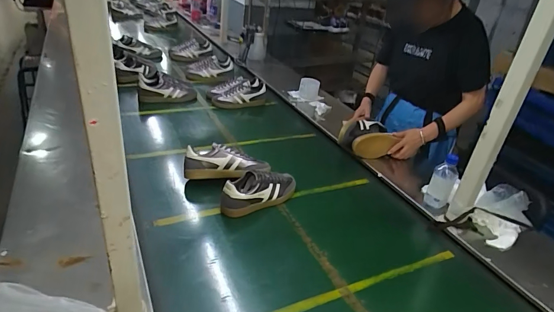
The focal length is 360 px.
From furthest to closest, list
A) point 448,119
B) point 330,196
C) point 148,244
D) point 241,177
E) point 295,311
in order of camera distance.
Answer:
point 448,119 > point 330,196 > point 241,177 > point 148,244 > point 295,311

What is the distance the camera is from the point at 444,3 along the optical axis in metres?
1.22

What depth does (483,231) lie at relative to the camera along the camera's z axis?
1.03m

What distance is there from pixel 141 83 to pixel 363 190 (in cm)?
105.8

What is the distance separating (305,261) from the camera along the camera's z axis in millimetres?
872

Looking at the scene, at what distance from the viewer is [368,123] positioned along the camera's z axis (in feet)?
4.85

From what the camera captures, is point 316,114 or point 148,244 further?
point 316,114

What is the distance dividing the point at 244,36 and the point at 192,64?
42.9 cm

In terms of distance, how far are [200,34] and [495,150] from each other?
2241mm

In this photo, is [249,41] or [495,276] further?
[249,41]

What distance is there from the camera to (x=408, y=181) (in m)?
1.42

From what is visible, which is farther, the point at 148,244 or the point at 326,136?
the point at 326,136

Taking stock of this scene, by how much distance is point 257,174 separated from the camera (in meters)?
1.02

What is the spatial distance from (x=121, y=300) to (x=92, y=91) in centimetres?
35.8

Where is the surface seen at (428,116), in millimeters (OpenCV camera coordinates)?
(614, -159, 1450)

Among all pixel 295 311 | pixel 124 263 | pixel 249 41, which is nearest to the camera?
pixel 124 263

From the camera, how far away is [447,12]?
1.26 meters

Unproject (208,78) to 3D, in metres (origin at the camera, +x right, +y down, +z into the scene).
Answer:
(-0.366, -0.413, 1.904)

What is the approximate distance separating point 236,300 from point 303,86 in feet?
4.10

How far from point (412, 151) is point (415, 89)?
1.282ft

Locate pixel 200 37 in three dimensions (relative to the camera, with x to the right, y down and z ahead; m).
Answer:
(-0.555, -0.859, 2.596)

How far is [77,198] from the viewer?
0.91 metres

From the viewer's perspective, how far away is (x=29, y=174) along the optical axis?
3.340 ft
